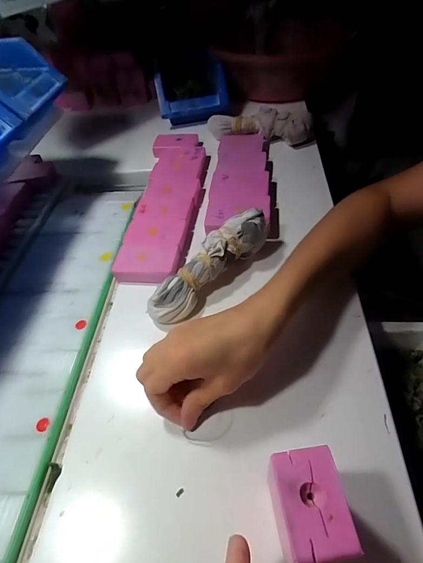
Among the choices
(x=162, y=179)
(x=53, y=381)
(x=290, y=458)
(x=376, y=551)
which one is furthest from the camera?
(x=162, y=179)

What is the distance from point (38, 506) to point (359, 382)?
263 mm

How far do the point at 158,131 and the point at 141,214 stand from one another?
281mm

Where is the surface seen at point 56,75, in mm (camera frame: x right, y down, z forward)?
(-195, -260, 420)

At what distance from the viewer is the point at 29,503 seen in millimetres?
239

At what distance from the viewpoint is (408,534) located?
0.700ft

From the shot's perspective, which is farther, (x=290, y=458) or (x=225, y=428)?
(x=225, y=428)

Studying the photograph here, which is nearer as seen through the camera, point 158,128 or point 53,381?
point 53,381

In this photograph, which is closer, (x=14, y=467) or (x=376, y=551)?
(x=376, y=551)

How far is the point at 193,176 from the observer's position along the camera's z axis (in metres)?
0.47

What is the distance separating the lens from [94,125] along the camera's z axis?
679 millimetres

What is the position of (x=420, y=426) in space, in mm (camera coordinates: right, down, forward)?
(185, 129, 297)

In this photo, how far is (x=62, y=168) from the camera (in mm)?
544

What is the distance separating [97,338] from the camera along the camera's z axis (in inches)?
13.09

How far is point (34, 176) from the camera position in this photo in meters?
0.51

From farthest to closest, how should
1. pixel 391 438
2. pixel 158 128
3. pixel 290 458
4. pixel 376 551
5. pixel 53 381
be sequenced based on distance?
pixel 158 128, pixel 53 381, pixel 391 438, pixel 376 551, pixel 290 458

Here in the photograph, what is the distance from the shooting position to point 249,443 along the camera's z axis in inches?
10.10

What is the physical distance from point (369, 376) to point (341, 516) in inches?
5.43

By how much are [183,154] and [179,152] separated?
0.037 feet

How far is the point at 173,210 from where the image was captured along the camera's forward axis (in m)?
0.43

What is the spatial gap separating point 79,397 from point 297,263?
0.23m

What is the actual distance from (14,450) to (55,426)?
3.1 centimetres

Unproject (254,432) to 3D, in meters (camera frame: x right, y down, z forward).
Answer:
(0.034, 0.118, 0.261)
